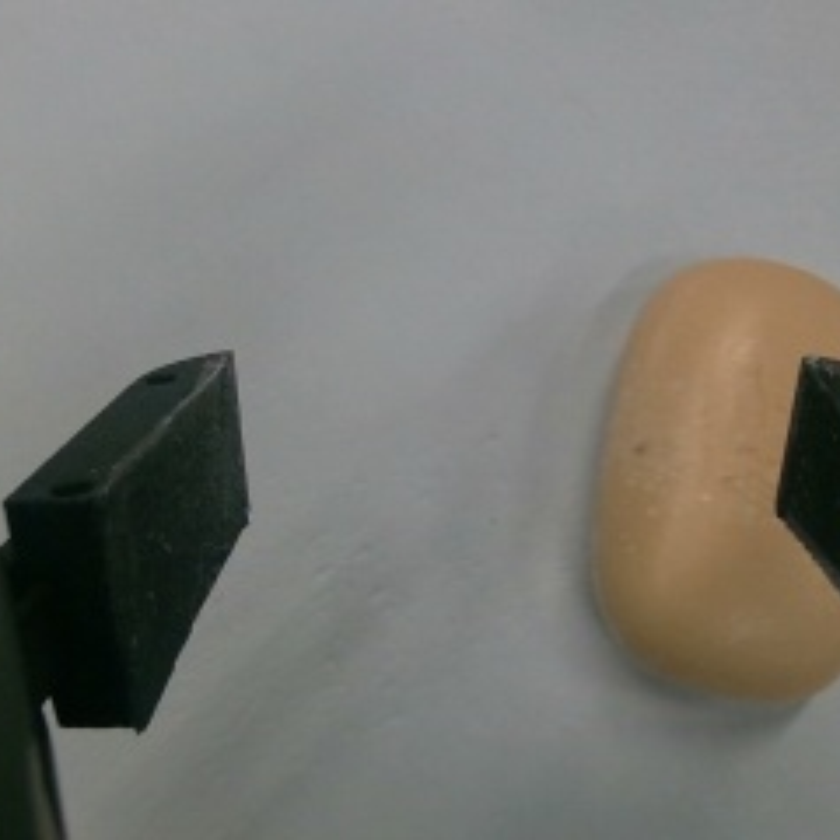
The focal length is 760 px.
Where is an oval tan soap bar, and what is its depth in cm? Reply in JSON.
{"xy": [726, 610], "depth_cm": 13.8}
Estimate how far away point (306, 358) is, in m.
0.174
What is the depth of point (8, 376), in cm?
17.0
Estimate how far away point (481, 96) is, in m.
0.199
